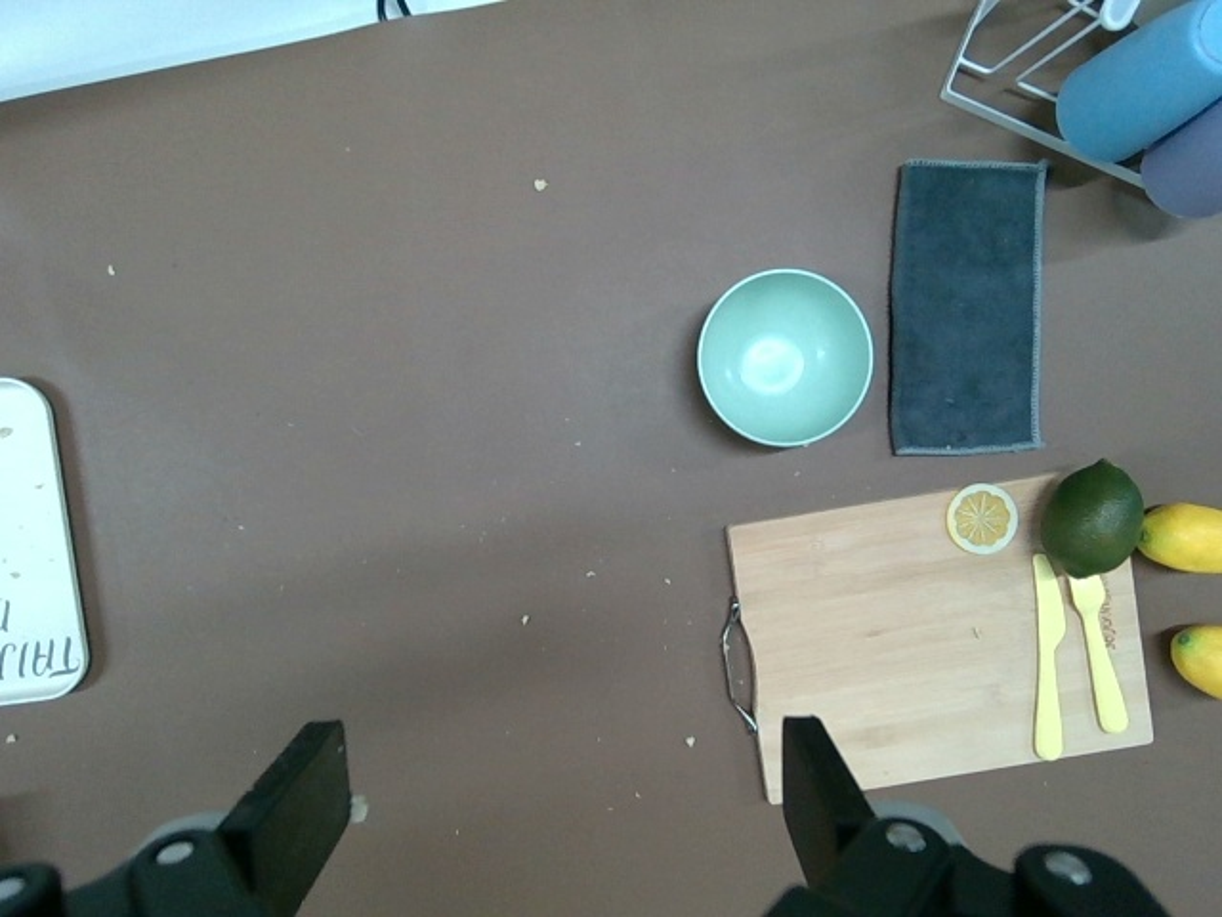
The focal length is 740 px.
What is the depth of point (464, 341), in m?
0.602
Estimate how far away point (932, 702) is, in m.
0.608
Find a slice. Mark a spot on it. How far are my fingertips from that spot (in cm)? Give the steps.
Where the fingertips would meet: at (566, 730), depth ≈ 16.4 cm
Slice: at (982, 514), depth ≈ 60.4 cm
Forward = object depth - fingertip depth = 60.4 - 16.4 = 44.0 cm
Right of the fingertips ≈ 31.2 cm
Down from the fingertips ≈ -1.6 cm
Distance = √(forward² + right² + down²) = √(44.0² + 31.2² + (-1.6)²) = 54.0 cm
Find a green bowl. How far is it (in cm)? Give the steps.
Pixel: (787, 348)
Opposite edges: (784, 270), (784, 446)
Apparent span = 446 - 270 = 176 px
Physical span ≈ 13.5 cm
Distance from the camera = focal length × physical span / apparent span = 740 × 13.5 / 176 = 56.8 cm
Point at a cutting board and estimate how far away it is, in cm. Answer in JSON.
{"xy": [892, 635], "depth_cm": 60.5}
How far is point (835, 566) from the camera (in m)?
0.603
